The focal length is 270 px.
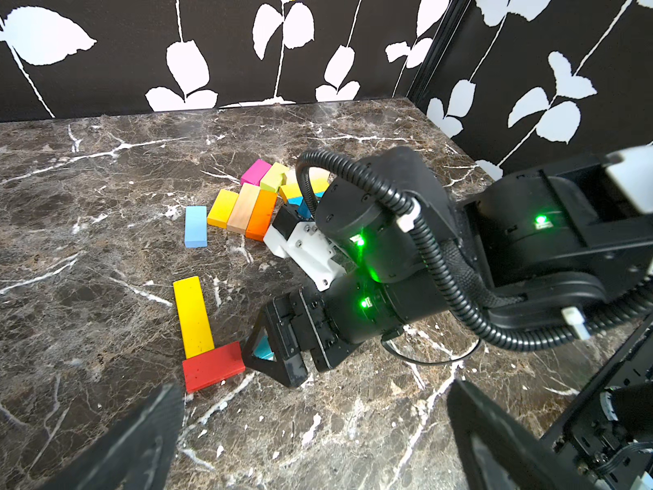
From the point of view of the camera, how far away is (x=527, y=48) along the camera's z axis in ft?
2.08

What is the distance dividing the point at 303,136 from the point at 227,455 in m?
0.53

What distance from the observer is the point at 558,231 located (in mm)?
151

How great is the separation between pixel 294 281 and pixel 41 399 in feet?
0.91

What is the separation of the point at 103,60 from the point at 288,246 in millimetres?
489

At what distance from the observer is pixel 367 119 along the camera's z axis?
27.87 inches

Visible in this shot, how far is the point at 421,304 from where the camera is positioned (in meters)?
0.20

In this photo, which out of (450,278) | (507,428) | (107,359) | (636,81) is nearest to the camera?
(507,428)

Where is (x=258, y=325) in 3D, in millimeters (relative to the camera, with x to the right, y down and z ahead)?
(-62, 67, 244)

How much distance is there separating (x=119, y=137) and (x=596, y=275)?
607mm

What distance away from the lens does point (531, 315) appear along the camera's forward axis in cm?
15.1

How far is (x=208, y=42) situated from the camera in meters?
0.51

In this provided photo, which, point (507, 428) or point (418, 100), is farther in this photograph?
point (418, 100)

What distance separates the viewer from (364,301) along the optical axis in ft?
0.72

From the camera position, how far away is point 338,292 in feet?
0.77

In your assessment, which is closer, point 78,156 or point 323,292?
point 323,292

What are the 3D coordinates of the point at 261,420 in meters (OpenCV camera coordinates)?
(-0.069, 0.171, 0.286)
